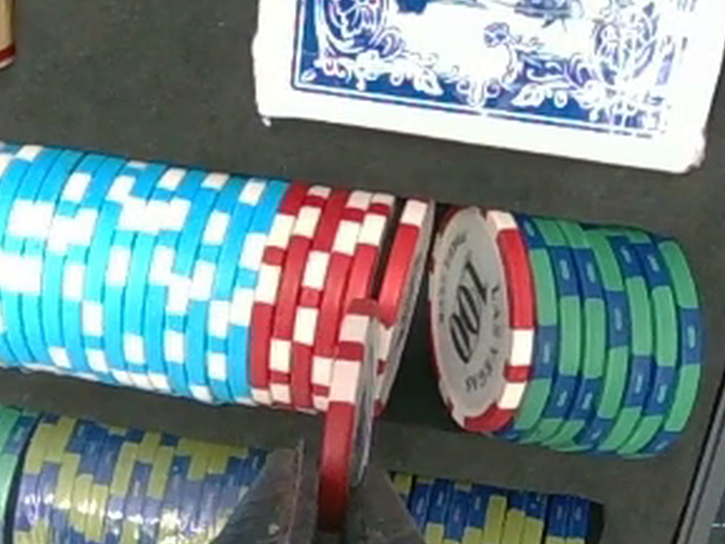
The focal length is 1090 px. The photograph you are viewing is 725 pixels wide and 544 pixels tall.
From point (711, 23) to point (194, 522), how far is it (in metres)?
0.116

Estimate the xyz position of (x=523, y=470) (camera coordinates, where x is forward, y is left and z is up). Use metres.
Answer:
(0.190, -0.028, -0.035)

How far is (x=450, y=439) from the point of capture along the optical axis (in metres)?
0.189

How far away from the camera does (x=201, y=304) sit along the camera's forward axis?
0.547ft

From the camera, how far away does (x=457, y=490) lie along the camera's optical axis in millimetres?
191

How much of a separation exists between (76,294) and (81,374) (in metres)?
0.016

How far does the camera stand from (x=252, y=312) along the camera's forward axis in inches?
6.54

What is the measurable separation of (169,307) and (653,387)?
0.245ft

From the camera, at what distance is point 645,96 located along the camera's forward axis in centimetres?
15.5

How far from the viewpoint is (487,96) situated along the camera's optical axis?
0.157 metres

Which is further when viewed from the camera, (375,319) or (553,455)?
(553,455)

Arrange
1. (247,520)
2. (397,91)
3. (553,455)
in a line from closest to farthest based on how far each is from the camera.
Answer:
(247,520) → (397,91) → (553,455)

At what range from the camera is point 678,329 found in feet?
0.534

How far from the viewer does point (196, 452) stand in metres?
0.194

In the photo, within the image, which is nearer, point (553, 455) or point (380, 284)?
point (380, 284)

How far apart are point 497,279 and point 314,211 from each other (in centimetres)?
3.0

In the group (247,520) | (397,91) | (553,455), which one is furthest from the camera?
(553,455)

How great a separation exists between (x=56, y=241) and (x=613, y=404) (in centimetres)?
8.9

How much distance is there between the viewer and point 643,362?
163 millimetres

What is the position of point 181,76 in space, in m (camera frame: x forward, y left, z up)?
(0.170, 0.028, 0.030)

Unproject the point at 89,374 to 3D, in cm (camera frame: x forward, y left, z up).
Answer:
(17.7, 4.5, -1.7)

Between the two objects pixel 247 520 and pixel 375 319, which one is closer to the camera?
pixel 247 520

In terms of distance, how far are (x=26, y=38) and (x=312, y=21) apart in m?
0.048
